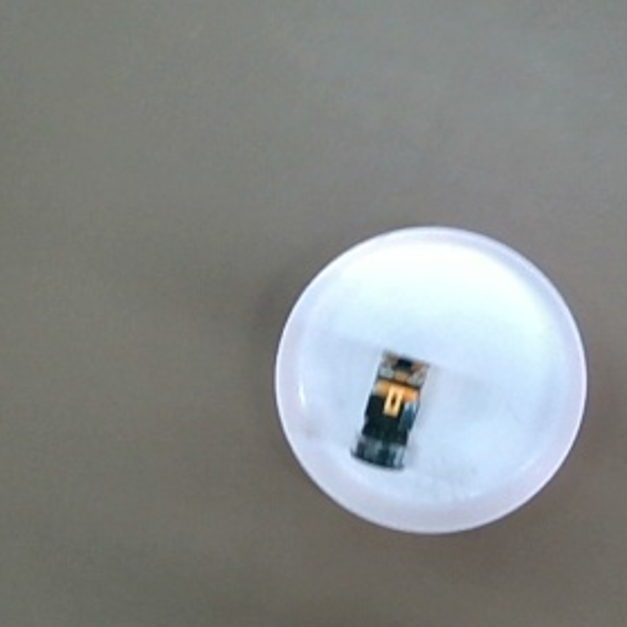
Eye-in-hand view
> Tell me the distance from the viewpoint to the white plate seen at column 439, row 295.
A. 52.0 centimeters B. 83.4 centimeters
A. 52.0 centimeters
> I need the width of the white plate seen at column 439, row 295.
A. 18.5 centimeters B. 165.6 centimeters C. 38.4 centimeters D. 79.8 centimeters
A. 18.5 centimeters
